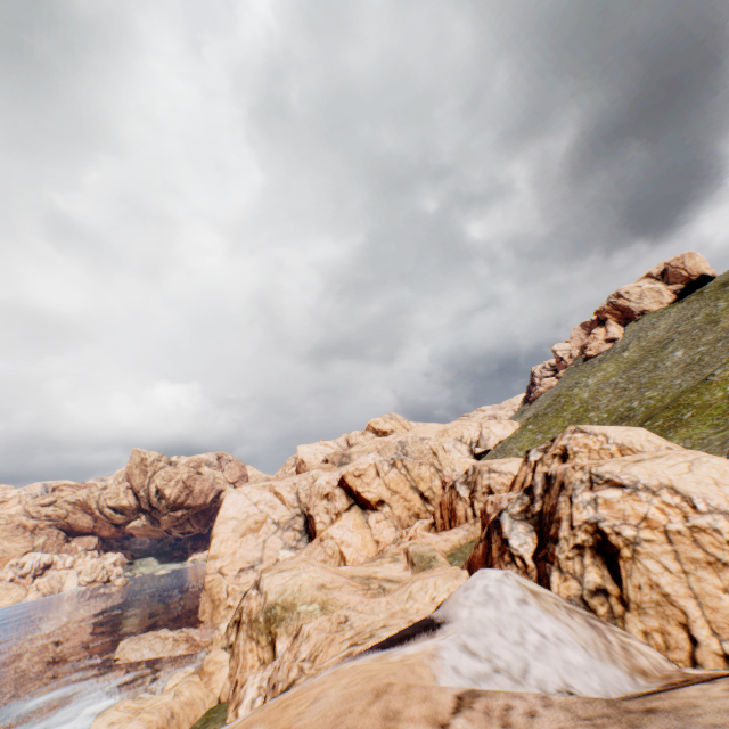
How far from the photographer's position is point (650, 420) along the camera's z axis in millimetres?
44938

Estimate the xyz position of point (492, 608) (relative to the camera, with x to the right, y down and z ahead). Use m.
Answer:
(1.84, 3.50, 5.23)

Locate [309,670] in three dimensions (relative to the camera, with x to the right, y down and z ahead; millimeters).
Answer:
(-2234, 12370, 14742)

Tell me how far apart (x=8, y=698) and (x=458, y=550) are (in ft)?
162

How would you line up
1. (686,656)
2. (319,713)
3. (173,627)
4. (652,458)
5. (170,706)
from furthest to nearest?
(173,627) > (170,706) > (652,458) > (686,656) > (319,713)

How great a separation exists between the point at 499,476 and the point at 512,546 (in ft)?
91.5

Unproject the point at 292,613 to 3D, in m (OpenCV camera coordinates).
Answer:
(-4.89, 16.82, 24.64)

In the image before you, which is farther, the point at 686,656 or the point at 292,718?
the point at 686,656

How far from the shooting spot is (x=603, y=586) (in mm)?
13172

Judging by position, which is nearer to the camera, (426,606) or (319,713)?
(319,713)

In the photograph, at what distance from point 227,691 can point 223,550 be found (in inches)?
1751

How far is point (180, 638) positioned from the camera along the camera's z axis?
144ft

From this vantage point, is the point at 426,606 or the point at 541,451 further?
the point at 541,451

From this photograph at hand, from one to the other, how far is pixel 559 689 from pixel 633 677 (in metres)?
1.61

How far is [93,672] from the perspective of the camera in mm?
41500

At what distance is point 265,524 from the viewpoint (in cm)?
6988

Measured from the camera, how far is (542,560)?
15.0m

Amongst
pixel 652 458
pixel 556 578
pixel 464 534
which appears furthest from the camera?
pixel 464 534

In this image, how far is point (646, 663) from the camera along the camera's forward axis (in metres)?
5.25

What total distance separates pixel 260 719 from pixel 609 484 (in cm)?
1568

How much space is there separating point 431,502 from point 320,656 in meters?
52.0

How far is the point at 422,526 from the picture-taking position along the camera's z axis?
55688 mm

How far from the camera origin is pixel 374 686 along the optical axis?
132 inches
